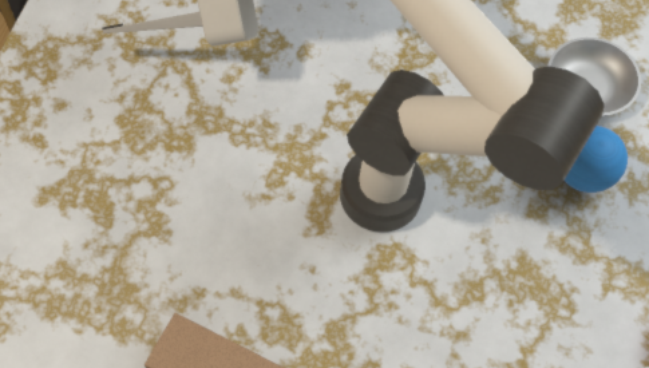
Query: Answer this for the image: the ball at pixel <598, 162> closer to the camera than the surface at <554, 24>?
[A] No [B] Yes
Result: B
Query: Answer this for the image: the bowl at pixel <601, 70> closer to the camera than the surface at <72, 365>?
[A] No [B] Yes
Result: A
Query: If I'm looking through this camera, how far away is the surface at <602, 154>?
[A] 1.90 m [B] 0.94 m [C] 1.34 m
Result: B
Query: Let me know whether the surface at <374, 226> is farther from the camera than 1.8 m.
[A] Yes [B] No
Result: B
Query: Looking at this photo, what's the depth of the surface at <616, 98>?
[A] 1.04 m [B] 0.66 m
Result: A
Query: Which object lies further away from the lens, the surface at <328, 364> or the surface at <526, 28>?
[A] the surface at <328, 364> [B] the surface at <526, 28>
Result: B
Query: Please compute the straight-line distance between the bowl at pixel <601, 70> and the ball at pixel <598, 162>.
[A] 0.27 m [B] 0.47 m [C] 0.16 m [D] 0.09 m
Result: C
Query: Distance of the surface at <602, 154> relative to the surface at <616, 98>?
[A] 0.12 m [B] 0.03 m [C] 0.06 m [D] 0.24 m
Result: A
